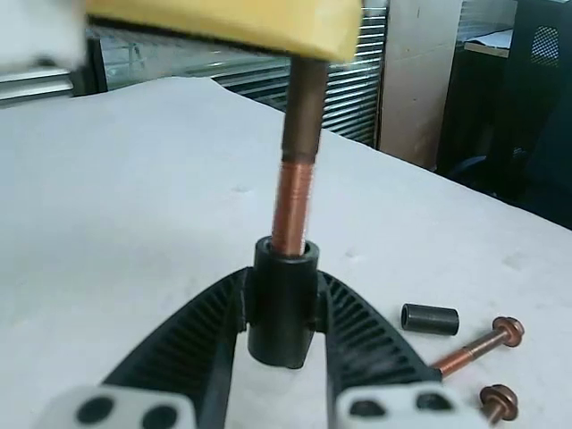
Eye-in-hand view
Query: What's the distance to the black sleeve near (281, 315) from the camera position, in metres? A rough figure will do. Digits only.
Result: 0.12
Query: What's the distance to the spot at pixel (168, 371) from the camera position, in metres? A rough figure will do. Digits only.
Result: 0.09
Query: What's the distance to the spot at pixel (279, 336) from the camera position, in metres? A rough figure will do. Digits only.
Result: 0.12
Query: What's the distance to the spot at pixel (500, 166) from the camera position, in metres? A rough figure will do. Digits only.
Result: 0.59
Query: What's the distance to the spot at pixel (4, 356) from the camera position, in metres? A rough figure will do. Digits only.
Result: 0.24
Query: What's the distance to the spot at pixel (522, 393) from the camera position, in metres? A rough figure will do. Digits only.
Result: 0.24
